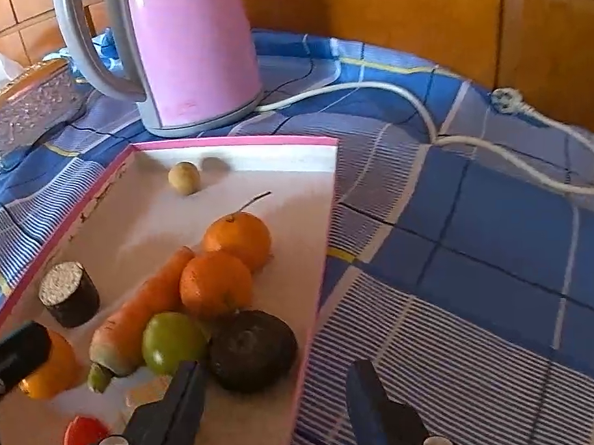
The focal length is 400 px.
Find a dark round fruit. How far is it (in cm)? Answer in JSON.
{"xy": [252, 347], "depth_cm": 17.8}
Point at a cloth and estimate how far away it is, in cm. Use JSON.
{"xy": [476, 326], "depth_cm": 20.2}
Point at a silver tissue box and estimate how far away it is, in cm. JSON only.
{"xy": [2, 123], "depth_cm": 40.6}
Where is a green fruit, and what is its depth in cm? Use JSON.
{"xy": [172, 337], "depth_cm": 17.7}
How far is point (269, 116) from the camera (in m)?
0.382
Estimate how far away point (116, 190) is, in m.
0.311
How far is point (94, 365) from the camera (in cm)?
18.0
